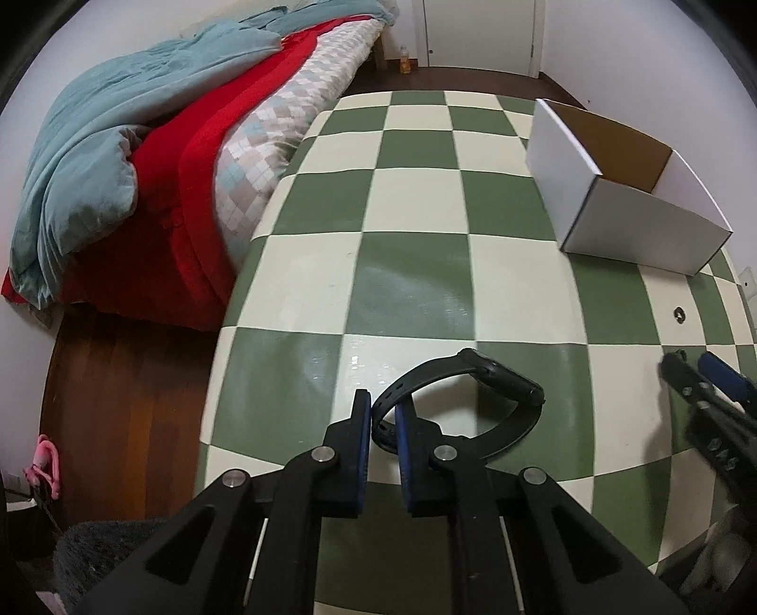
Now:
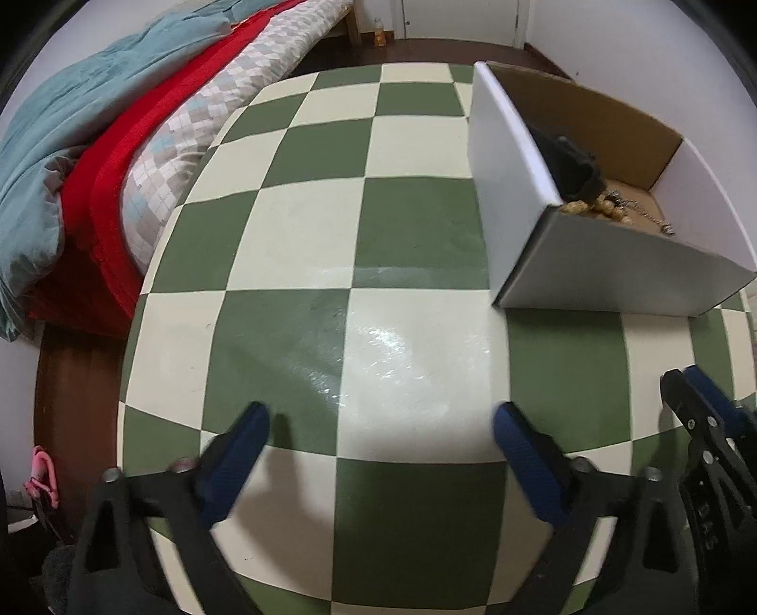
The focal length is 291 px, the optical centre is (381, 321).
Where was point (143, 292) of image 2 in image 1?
[260, 236]
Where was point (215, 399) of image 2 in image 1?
[358, 308]
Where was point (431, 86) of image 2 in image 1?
[487, 112]
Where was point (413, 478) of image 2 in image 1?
[530, 356]
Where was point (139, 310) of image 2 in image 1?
[257, 248]
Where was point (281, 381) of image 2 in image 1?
[424, 290]
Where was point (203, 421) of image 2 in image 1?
[344, 327]
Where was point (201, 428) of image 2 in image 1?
[344, 333]
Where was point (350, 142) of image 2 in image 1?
[439, 146]
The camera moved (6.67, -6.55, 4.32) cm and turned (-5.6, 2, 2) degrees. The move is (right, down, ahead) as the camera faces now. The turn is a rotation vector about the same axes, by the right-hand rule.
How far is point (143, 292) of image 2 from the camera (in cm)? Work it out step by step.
Match in image 1: (260, 236)
Lens distortion: too large to triangulate
Depth ≈ 16.2 cm
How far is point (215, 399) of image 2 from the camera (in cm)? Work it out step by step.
Match in image 1: (358, 308)
Lens distortion: too large to triangulate
Depth ≈ 13.1 cm
